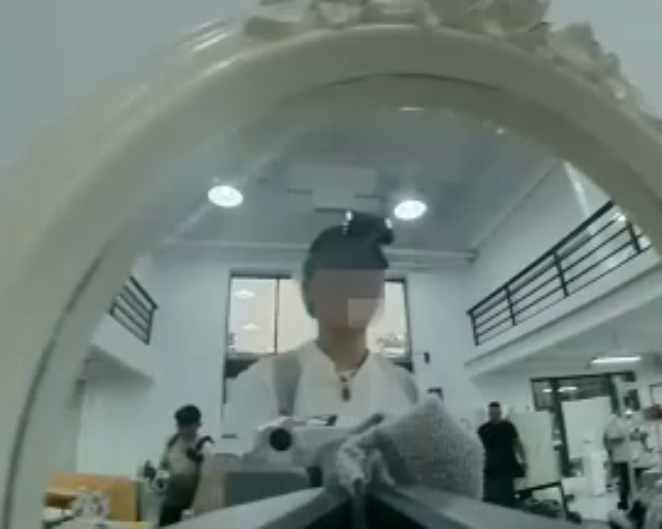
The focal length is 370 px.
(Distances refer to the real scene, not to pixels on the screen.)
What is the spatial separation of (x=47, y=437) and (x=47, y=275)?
0.065 meters

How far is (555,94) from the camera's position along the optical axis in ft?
0.765

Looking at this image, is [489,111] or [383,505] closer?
[383,505]

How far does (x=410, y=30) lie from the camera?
207 millimetres

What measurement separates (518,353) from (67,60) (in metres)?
6.196

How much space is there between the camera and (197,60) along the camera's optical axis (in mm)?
167

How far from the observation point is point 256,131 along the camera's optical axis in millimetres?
197

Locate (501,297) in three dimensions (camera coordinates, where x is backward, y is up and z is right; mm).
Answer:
(-6032, -530, 2942)

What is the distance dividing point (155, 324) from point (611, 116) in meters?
6.235

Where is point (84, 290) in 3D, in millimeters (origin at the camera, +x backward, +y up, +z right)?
(-141, -9, -104)

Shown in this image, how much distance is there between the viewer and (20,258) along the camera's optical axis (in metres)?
0.118

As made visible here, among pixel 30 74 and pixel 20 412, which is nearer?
pixel 20 412

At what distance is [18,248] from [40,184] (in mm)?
29

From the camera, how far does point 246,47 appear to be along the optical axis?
0.573 feet

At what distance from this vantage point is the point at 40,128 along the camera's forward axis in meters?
0.143

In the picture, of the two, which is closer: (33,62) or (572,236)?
(33,62)

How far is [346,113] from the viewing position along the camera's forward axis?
0.776 feet

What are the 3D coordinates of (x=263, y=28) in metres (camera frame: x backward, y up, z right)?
(-0.179, 0.124, -0.035)

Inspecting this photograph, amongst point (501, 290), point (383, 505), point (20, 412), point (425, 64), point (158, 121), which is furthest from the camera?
point (501, 290)

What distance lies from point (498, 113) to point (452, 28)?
72 mm

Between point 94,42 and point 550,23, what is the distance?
0.940ft

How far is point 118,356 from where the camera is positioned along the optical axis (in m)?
4.446

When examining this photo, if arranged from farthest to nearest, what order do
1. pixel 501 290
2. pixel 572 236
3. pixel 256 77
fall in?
pixel 501 290, pixel 572 236, pixel 256 77
